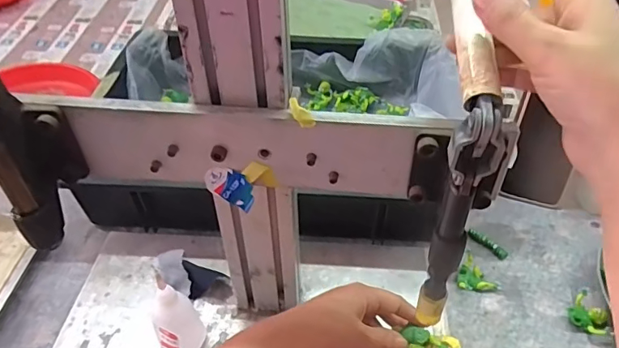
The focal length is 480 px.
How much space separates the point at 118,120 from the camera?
0.316 meters

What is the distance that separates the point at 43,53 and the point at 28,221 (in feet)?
2.008

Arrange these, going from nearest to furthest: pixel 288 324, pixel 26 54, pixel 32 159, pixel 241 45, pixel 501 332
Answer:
pixel 241 45
pixel 32 159
pixel 288 324
pixel 501 332
pixel 26 54

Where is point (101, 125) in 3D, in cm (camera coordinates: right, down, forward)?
(-13.3, -3.1, 32.0)

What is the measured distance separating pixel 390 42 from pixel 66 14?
619 millimetres

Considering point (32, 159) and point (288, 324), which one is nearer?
point (32, 159)

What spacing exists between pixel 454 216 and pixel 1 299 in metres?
0.449

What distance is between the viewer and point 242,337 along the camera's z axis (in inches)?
13.70

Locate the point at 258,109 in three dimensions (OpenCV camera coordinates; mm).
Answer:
(-32, -40, 305)

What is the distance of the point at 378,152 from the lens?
31.2 cm

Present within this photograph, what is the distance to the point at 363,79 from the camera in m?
0.675

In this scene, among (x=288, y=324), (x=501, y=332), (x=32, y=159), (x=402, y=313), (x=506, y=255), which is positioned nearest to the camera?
(x=32, y=159)

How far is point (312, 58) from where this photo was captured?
2.185 ft

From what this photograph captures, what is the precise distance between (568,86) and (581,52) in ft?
0.049

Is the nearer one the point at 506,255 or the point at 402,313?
the point at 402,313

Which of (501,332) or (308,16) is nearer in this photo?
(501,332)

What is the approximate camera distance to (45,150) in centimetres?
33.2

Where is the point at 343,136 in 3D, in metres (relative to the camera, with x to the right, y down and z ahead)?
(0.022, -0.024, 0.308)

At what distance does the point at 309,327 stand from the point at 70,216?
31.8cm

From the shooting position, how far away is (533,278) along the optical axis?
49.6 cm

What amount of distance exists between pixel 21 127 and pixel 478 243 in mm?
440

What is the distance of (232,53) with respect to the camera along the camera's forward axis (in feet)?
0.942

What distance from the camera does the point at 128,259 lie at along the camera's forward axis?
0.513 metres
